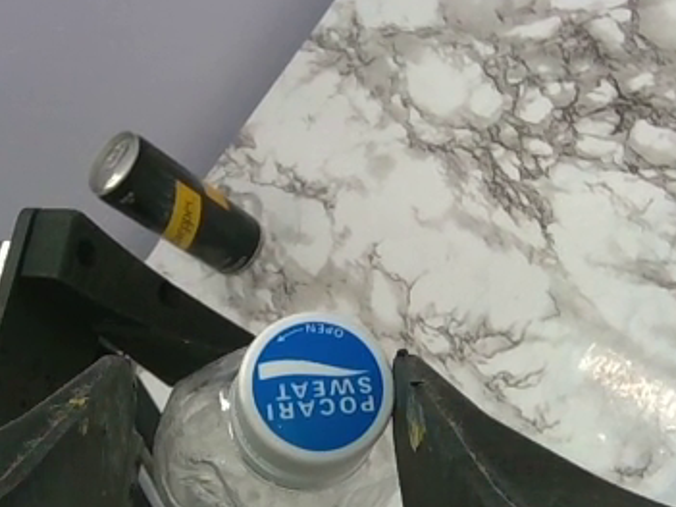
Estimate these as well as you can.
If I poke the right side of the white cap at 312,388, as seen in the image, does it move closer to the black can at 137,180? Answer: yes
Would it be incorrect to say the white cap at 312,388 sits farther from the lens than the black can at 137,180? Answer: yes
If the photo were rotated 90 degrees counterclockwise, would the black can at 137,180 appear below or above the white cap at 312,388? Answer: below
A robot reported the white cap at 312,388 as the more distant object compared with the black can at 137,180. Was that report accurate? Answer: no
